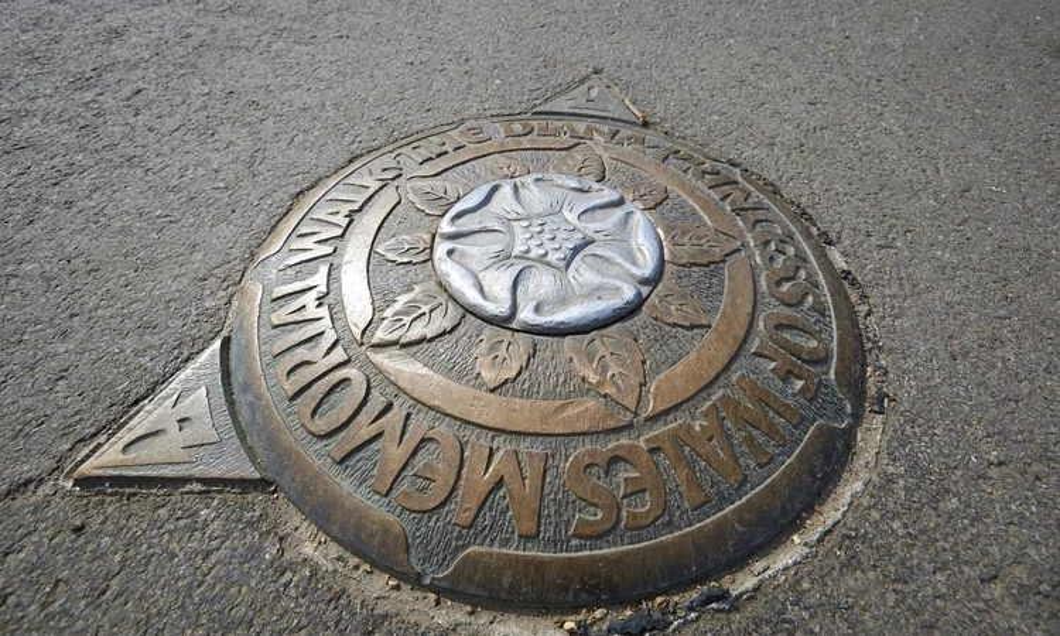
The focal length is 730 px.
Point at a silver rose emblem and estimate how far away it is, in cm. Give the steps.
Location: (549, 253)
Opposite edges: (436, 248), (662, 259)
Size in pixels = sqrt((662 - 436)^2 + (259 - 248)^2) = 226 px
Real size: about 21.2 cm
Depth = focal length * real size / size in pixels = 730 * 21.2 / 226 = 68.5 cm
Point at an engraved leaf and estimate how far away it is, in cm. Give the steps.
Location: (417, 317)
Opposite edges: (372, 337), (455, 303)
Size in pixels = sqrt((455 - 372)^2 + (337 - 303)^2) = 90 px
Real size: about 7.8 cm
Depth = focal length * real size / size in pixels = 730 * 7.8 / 90 = 63.3 cm
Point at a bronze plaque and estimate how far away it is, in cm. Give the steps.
Location: (543, 358)
Opposite edges: (226, 346), (860, 369)
Size in pixels = sqrt((860 - 226)^2 + (369 - 346)^2) = 634 px
Real size: about 54.3 cm
Depth = focal length * real size / size in pixels = 730 * 54.3 / 634 = 62.5 cm
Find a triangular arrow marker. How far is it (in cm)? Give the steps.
Location: (177, 433)
Opposite edges: (75, 481), (226, 409)
Size in pixels = sqrt((226 - 75)^2 + (481 - 409)^2) = 167 px
Real size: about 13.9 cm
Depth = focal length * real size / size in pixels = 730 * 13.9 / 167 = 60.8 cm
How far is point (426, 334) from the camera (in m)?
0.622
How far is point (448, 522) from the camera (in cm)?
54.4
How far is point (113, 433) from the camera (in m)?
0.615
